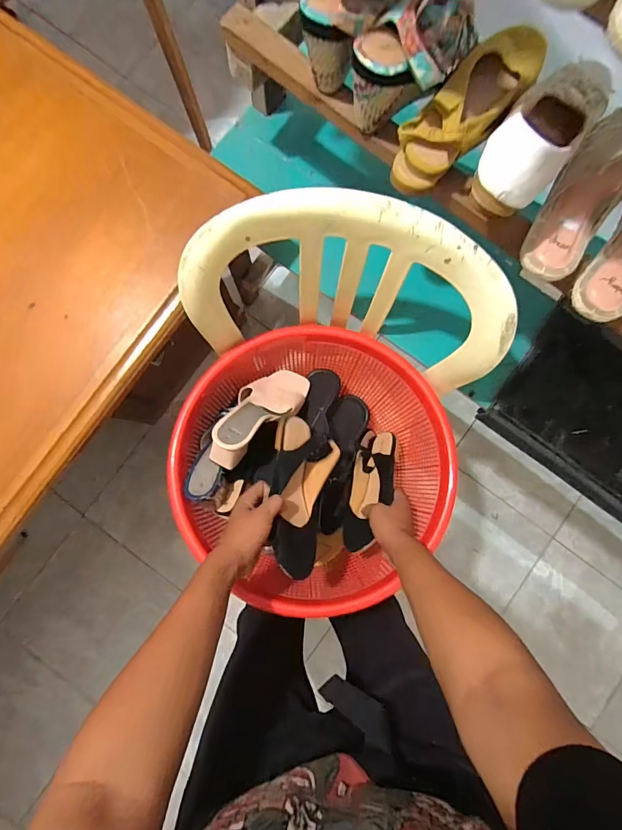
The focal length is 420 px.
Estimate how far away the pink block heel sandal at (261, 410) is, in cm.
71.6
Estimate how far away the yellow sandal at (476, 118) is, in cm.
48.0
